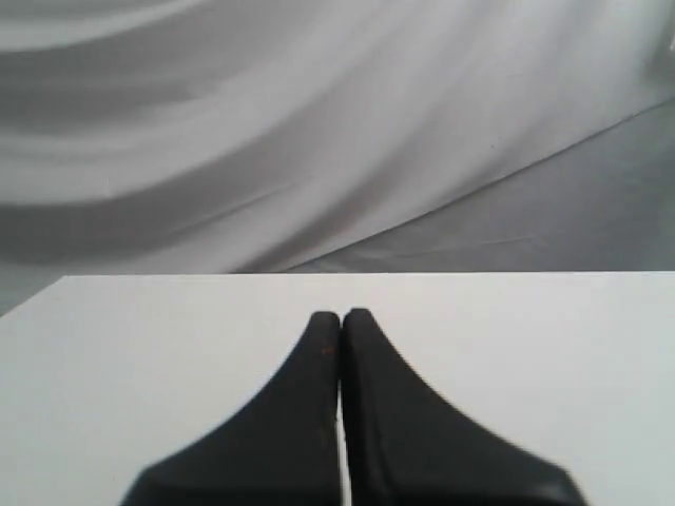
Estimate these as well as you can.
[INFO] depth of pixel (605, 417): 407 millimetres.
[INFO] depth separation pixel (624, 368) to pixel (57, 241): 710 millimetres.
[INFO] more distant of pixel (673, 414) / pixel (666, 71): Pixel (666, 71).
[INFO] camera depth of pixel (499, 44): 1029 millimetres.
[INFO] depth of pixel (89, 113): 1065 millimetres.
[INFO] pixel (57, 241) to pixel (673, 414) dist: 1175 millimetres.
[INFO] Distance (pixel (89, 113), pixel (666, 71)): 1161 millimetres.
